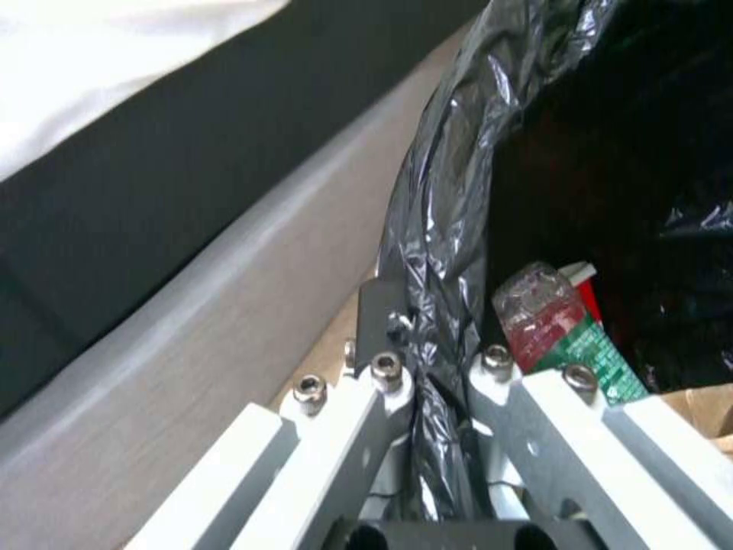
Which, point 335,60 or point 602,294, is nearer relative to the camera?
point 602,294

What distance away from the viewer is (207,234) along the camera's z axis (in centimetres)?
38.5

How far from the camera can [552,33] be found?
114 millimetres

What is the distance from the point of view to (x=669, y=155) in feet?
0.627

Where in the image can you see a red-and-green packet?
(565,329)

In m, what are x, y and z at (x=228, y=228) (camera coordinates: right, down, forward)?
(-0.147, -0.040, 0.400)

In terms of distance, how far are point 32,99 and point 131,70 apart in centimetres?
6.3

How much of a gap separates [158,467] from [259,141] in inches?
11.25

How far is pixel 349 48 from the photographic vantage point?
16.94 inches

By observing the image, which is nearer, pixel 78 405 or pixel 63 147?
pixel 63 147

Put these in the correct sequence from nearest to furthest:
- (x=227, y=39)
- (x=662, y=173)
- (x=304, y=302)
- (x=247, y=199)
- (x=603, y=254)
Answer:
(x=662, y=173) → (x=603, y=254) → (x=227, y=39) → (x=247, y=199) → (x=304, y=302)

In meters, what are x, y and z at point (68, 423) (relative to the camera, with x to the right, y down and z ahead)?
(-0.259, 0.095, 0.320)

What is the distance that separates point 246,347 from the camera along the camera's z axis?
0.448 m

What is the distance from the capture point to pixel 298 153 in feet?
1.419

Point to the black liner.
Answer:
(443,252)

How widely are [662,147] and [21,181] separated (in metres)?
0.407

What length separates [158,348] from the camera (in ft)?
1.162

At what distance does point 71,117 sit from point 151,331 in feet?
0.507

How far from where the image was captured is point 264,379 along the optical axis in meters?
0.501
